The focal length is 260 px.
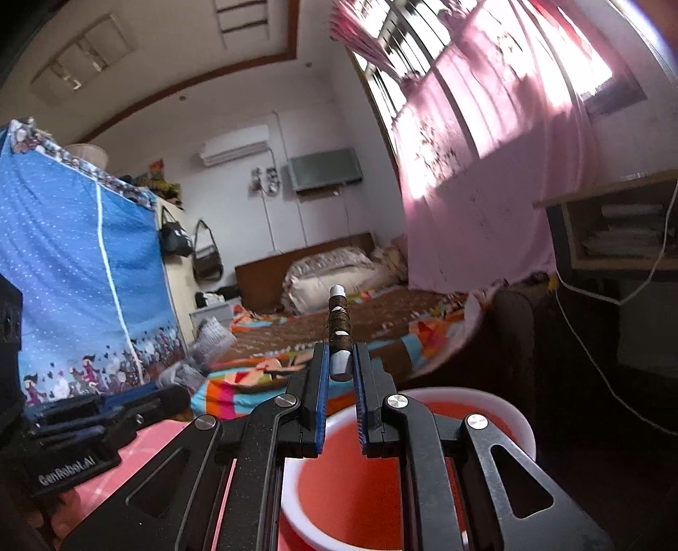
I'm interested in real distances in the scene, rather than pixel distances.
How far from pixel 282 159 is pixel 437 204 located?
1882 millimetres

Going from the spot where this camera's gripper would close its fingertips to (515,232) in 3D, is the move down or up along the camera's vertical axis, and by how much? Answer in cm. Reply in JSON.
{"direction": "up", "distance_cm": 23.5}

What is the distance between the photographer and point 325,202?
8.660ft

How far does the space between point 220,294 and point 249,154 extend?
1.543 metres

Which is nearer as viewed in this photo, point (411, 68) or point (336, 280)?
point (411, 68)

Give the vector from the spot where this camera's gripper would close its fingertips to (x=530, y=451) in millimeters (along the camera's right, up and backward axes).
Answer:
(174, -114, -18)

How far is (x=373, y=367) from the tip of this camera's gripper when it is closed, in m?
0.034

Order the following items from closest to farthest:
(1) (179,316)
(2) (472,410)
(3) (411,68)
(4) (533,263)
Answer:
(2) (472,410) → (4) (533,263) → (3) (411,68) → (1) (179,316)

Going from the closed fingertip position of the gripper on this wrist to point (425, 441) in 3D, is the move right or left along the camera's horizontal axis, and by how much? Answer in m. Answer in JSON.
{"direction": "right", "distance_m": 0.024}

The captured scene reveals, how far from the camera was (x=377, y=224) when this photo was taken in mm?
2531

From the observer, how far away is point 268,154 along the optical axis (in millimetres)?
2540

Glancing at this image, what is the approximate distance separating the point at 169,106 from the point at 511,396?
3.912m

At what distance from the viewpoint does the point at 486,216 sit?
3.305 feet

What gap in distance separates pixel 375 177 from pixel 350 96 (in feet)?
3.021

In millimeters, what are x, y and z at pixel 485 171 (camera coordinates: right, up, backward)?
(659, 493, -934)

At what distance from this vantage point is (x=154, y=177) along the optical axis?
2349 millimetres

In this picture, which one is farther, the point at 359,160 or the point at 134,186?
the point at 359,160

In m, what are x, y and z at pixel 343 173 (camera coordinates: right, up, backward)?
(0.077, 1.144, -2.553)

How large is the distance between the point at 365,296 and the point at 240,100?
2.755 m

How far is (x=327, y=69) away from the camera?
2425 mm

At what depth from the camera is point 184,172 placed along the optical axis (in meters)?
2.416

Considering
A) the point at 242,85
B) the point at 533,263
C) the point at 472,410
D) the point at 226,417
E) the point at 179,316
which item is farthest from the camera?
the point at 242,85

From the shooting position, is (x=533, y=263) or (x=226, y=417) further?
(x=533, y=263)

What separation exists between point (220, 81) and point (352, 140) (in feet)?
5.884

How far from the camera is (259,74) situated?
7.441ft

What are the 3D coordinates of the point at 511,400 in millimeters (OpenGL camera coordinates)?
(505, -338, -567)

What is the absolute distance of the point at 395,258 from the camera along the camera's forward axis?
2136 millimetres
